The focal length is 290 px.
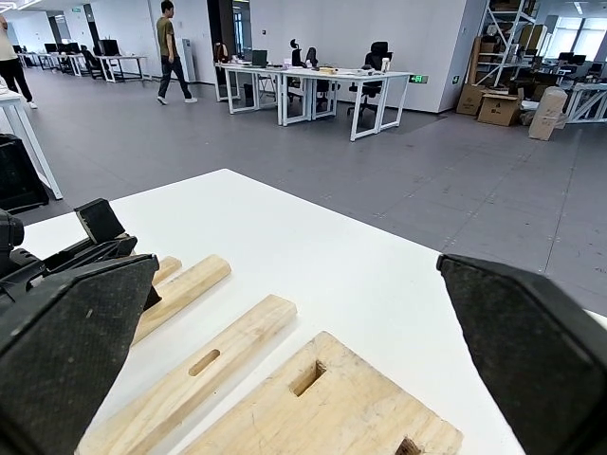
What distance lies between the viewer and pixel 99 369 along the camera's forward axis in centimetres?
7.2

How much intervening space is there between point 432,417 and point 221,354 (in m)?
0.172

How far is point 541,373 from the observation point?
0.186 feet

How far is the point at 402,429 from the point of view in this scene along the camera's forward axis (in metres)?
0.197

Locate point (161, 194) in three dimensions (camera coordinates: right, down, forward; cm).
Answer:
(-28.5, -10.6, 59.6)

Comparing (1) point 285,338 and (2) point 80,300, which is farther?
(1) point 285,338

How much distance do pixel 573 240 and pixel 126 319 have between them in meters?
2.281

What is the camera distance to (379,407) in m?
0.211

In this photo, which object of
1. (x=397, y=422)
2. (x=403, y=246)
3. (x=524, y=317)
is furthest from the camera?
(x=403, y=246)

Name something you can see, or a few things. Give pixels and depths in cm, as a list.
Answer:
- board (323, 408): 20.6 cm

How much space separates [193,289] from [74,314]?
11.13 inches

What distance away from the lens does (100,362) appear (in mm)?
73

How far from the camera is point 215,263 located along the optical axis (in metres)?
0.374

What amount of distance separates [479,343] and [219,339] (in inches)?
9.24

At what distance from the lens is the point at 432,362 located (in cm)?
27.2

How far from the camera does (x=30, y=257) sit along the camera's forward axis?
0.200 metres

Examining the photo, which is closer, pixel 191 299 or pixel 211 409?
pixel 211 409

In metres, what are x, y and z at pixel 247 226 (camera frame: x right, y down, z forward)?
(-0.092, -0.035, 0.501)
